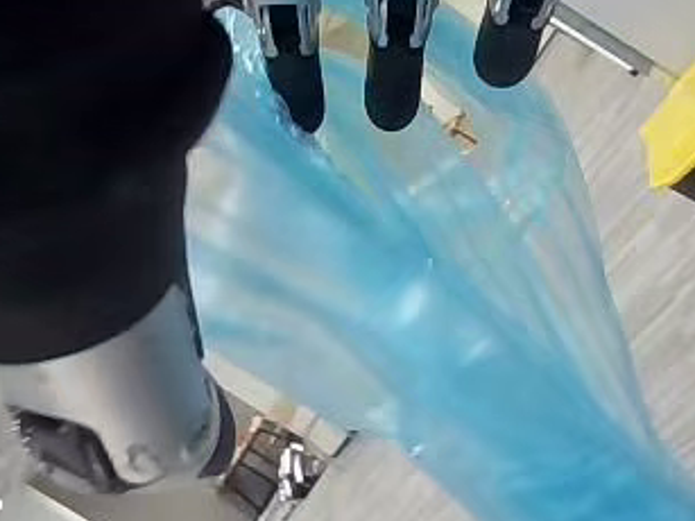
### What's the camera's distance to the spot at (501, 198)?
0.195 m

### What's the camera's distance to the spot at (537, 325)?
0.196 m

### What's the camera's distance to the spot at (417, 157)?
0.158 m

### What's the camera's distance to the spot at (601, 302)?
0.209 m

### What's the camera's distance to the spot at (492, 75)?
0.139 m

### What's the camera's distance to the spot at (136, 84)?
0.050 m

